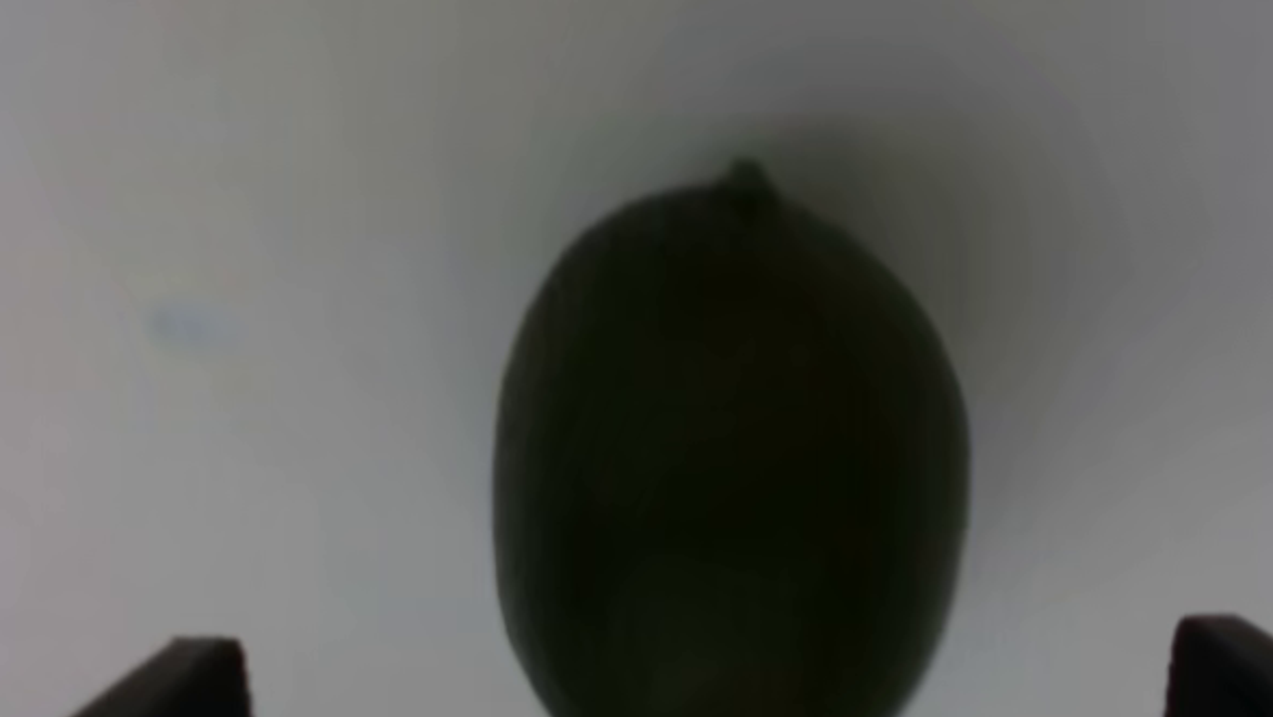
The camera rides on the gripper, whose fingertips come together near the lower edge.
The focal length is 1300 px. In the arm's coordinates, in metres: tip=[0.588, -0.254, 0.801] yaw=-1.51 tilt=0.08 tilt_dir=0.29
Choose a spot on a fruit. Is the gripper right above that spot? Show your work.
Fruit: at (730, 510)
Going straight down, the gripper lands at: (705, 570)
Offset right in the picture ≈ 0.003 m
Offset up in the picture ≈ 0.006 m
Picture right, in the arm's axes = (cos(yaw), sin(yaw)) = (cos(-1.51), sin(-1.51)) = (0.061, -0.998)
Picture up, in the arm's axes = (-sin(yaw), cos(yaw)) = (0.998, 0.061)
Move = offset right · picture right + offset up · picture up = 0.003 · (0.061, -0.998) + 0.006 · (0.998, 0.061) = (0.006, -0.003) m
New position = tip + move = (0.588, -0.254) + (0.006, -0.003) = (0.594, -0.257) m
Distance to move = √(0.006² + (-0.003)²) = 0.007 m
Lined up (within 0.02 m)? 0.007 < 0.02, so yes
